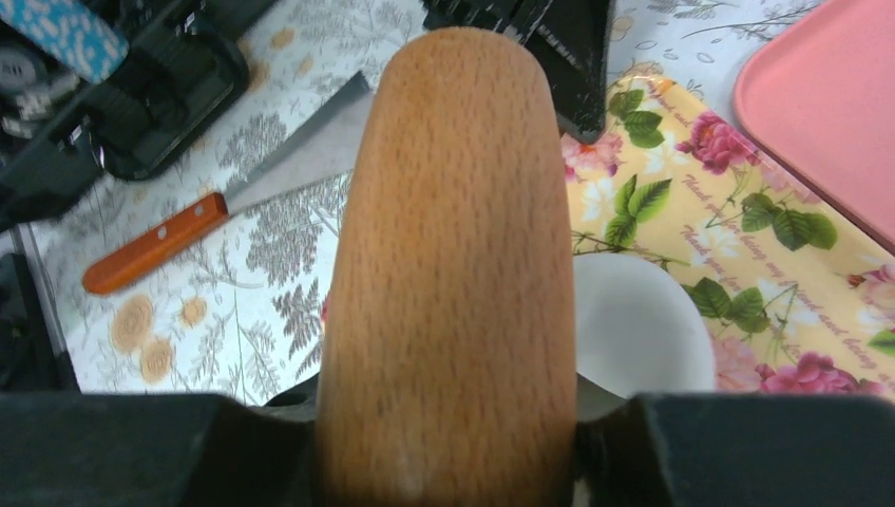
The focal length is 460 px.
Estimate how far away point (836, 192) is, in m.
0.189
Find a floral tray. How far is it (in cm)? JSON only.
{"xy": [685, 200], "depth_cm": 21.2}
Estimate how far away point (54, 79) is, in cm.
34.8
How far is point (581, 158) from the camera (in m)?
0.237
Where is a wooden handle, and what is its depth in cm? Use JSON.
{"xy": [445, 427], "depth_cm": 5.4}
